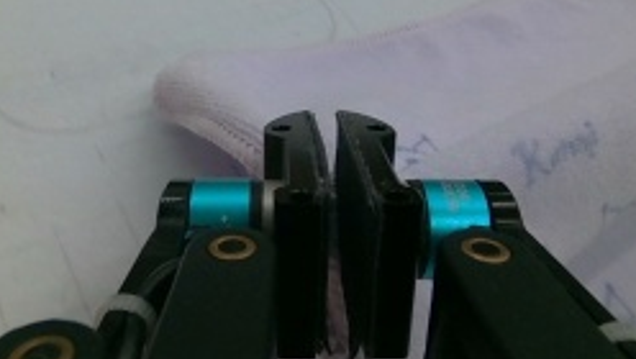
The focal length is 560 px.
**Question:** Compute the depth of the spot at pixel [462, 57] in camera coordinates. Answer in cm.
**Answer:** 24.3 cm

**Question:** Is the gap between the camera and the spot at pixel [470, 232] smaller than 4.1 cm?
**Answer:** No

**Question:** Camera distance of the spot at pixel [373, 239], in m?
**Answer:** 0.082 m

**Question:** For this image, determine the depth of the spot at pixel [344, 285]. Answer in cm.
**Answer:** 9.5 cm

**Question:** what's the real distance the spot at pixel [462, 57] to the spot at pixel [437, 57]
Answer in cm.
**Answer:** 1.2 cm

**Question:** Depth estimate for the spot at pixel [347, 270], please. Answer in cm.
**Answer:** 9.3 cm

